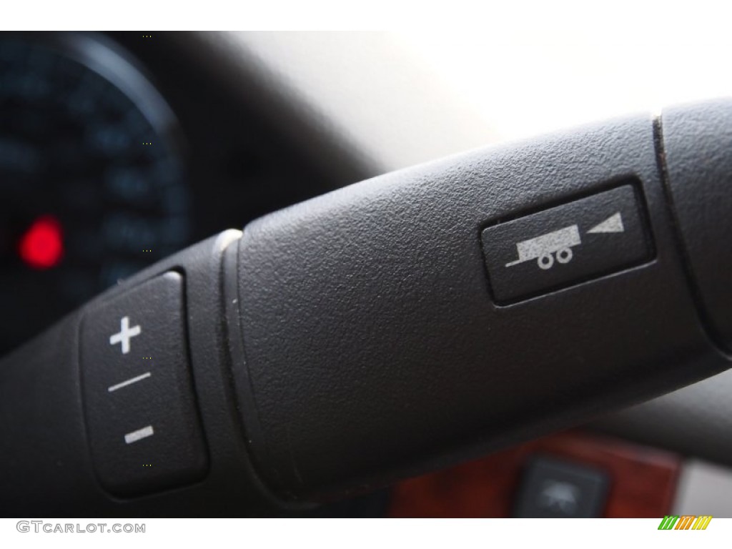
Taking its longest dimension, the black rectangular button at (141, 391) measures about 0.022 m.
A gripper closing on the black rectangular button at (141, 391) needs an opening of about 0.012 m.
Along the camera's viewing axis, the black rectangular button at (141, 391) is 0.147 m out.
